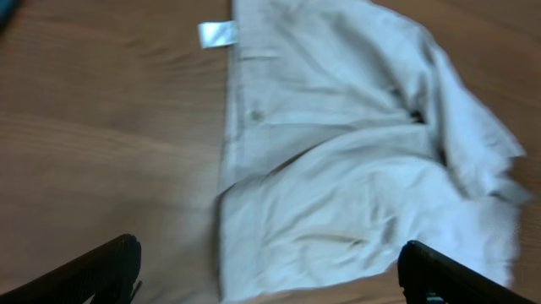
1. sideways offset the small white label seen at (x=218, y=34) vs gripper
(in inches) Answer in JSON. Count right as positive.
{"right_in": -2.9}
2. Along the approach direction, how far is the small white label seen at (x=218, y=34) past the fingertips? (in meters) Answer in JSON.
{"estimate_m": 0.336}
